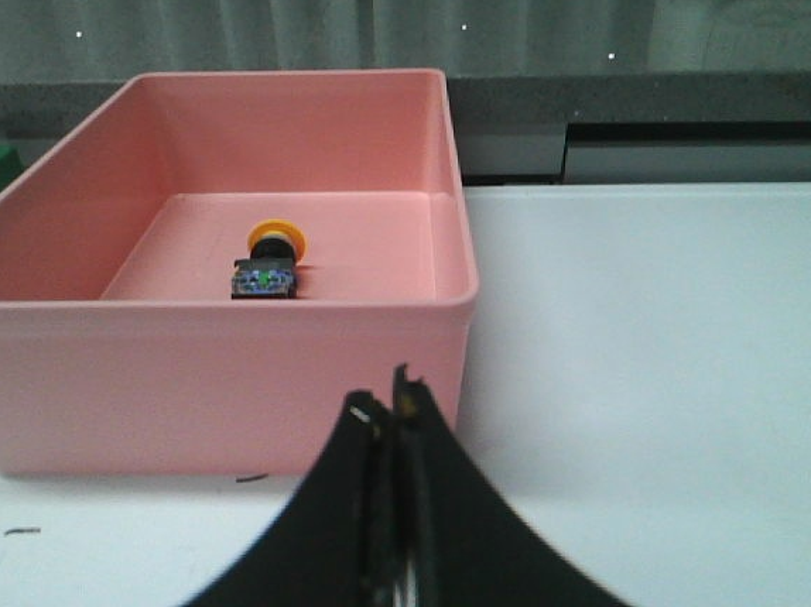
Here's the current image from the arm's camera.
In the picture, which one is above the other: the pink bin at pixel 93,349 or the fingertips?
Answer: The pink bin at pixel 93,349
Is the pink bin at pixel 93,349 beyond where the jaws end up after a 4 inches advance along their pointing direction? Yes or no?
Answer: Yes
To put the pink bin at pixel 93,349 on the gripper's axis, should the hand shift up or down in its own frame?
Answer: Down
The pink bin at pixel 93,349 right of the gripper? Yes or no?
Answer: No
